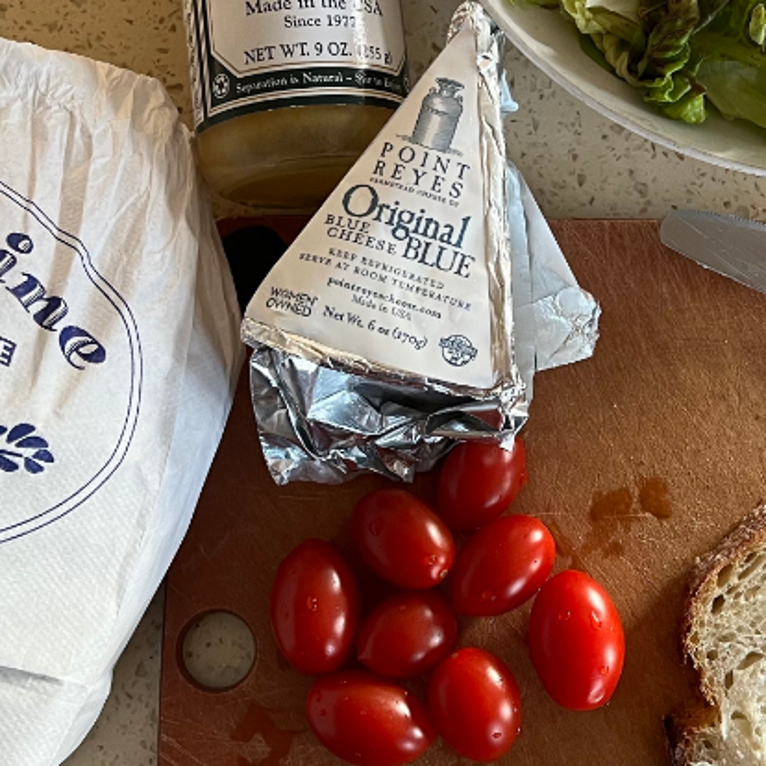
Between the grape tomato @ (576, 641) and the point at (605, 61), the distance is 15.2 cm.
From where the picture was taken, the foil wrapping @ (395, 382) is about 42.3 cm away.
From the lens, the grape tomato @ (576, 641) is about 44.2 cm away.
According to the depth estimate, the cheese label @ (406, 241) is 42.1 cm from the camera.
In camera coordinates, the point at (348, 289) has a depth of 41.8 cm.
